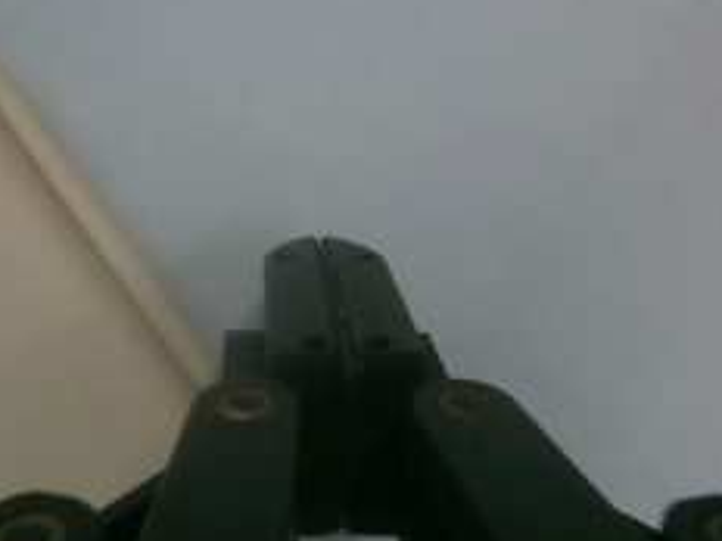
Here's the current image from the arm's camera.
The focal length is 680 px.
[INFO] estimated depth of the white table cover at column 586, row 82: 15.1cm.
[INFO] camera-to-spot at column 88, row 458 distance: 8.4cm.
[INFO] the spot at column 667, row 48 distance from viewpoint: 16.1cm.
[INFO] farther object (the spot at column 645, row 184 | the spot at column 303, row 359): The spot at column 645, row 184.
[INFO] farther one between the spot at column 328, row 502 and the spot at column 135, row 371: The spot at column 135, row 371.
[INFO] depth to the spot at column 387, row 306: 8.3cm.
